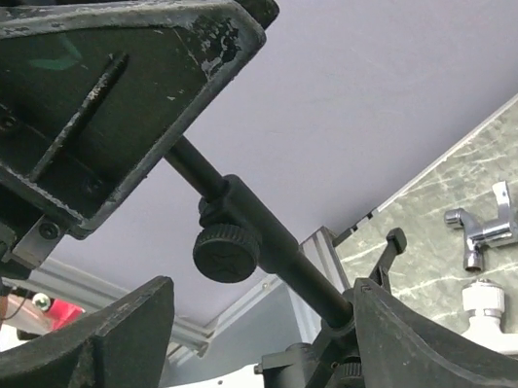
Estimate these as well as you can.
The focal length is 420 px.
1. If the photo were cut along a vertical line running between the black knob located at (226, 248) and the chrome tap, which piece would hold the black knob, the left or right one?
left
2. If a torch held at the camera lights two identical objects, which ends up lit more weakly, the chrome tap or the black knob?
the chrome tap
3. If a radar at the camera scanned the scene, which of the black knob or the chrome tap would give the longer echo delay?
the chrome tap
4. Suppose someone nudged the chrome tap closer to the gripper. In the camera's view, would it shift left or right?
left
